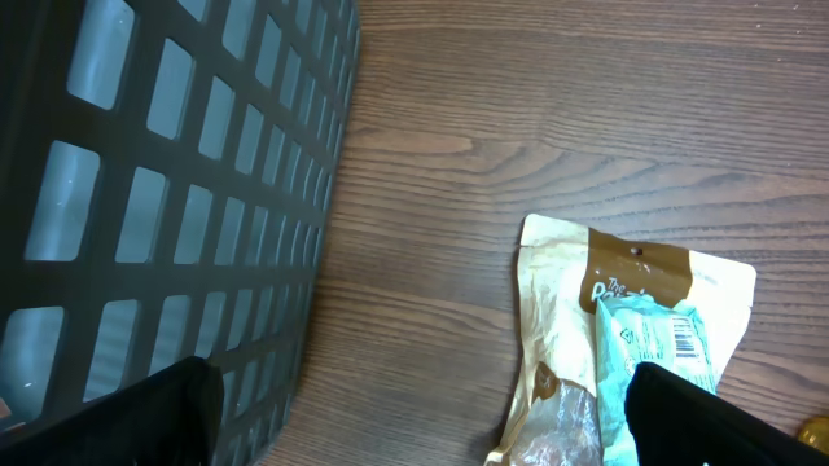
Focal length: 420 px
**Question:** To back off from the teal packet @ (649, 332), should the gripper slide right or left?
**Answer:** left

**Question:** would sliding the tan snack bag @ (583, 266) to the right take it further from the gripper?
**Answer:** Yes

